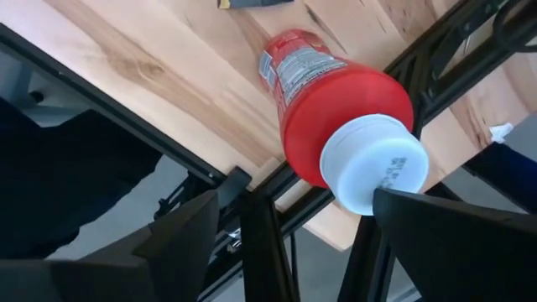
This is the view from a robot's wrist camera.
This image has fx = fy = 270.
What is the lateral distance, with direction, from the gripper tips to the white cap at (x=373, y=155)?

My estimate is 28 millimeters to the right.

